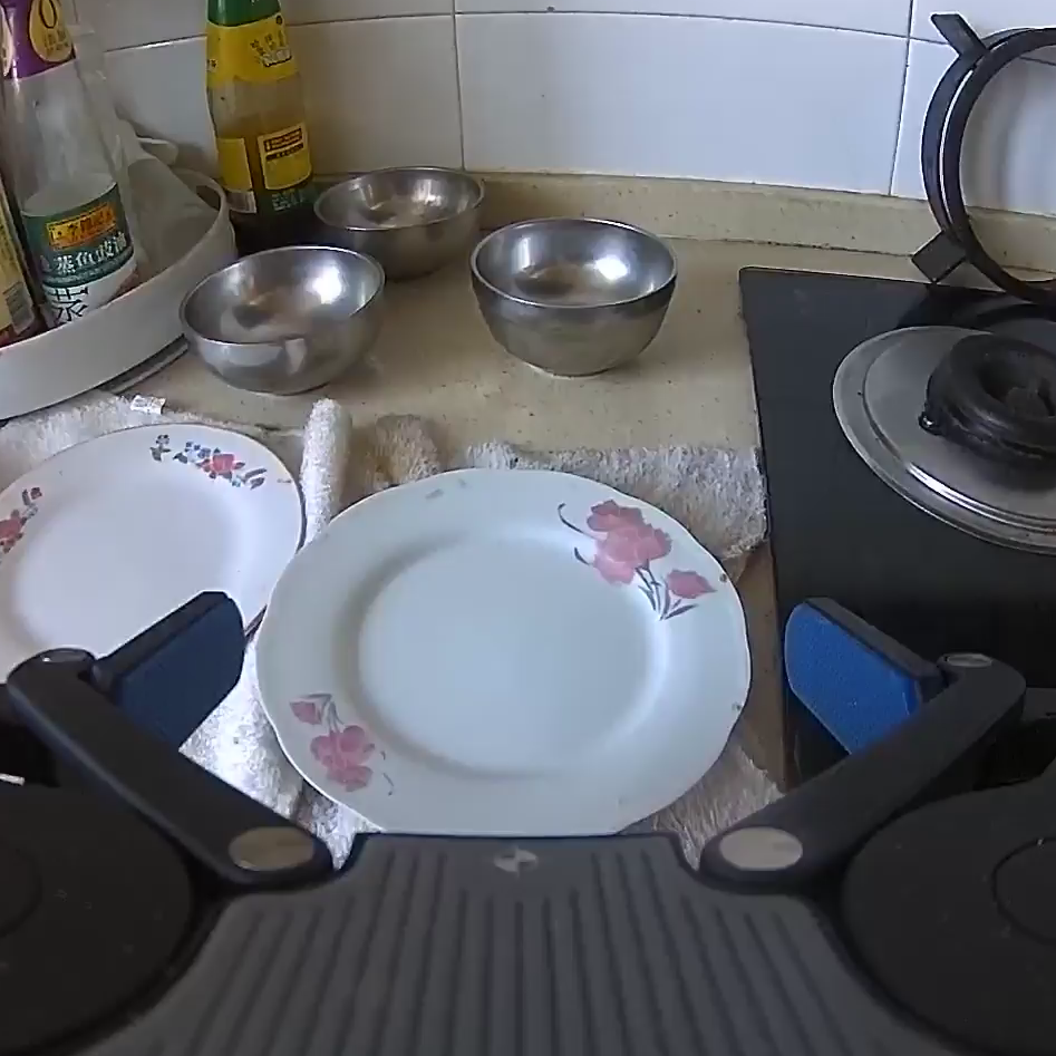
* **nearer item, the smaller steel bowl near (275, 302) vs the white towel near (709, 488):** white towel
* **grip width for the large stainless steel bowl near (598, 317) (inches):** 3.9
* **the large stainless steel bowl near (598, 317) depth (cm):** 40.6
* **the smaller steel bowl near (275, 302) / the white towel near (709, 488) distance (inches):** 10.5
